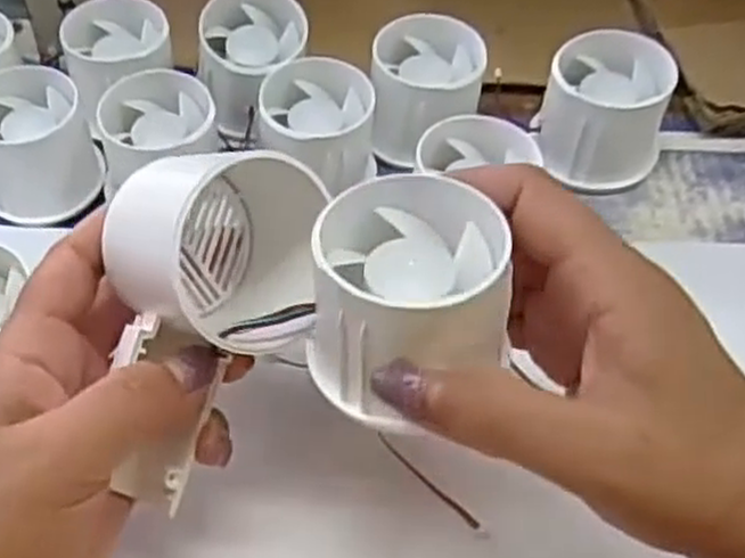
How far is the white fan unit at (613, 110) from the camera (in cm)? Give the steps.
Opposite edges: (605, 29), (605, 191)
True size ≈ 7.4 cm
Apparent size = 191 − 29 = 162 px
Focal length ≈ 890 px
Distance = focal length × true size / apparent size = 890 × 7.4 / 162 = 40.7 cm
